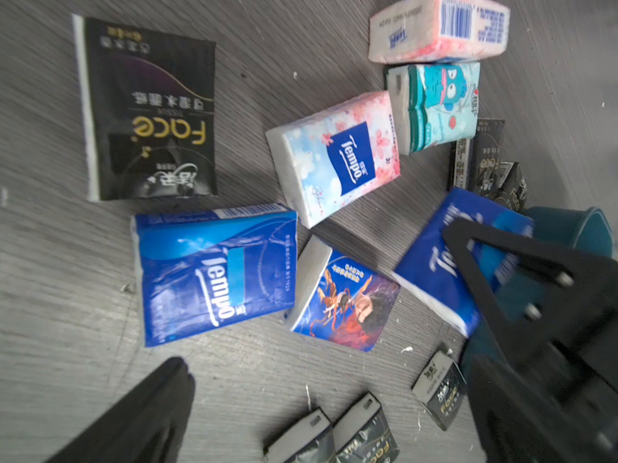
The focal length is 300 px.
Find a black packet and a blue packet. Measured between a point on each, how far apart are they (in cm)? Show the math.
Black packet: pixel (300, 457), depth ~ 19.7 cm
Blue packet: pixel (216, 259), depth ~ 13.7 cm
Difference across the image ~ 13.7 cm
Depth difference = 19.7 - 13.7 = 6.0 cm
Distance = sqrt(difference across the image**2 + depth difference**2) = sqrt(13.7**2 + 6.0**2) = 15.0 cm
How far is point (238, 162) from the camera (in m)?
0.16
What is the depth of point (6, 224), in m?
0.12
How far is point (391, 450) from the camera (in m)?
0.25
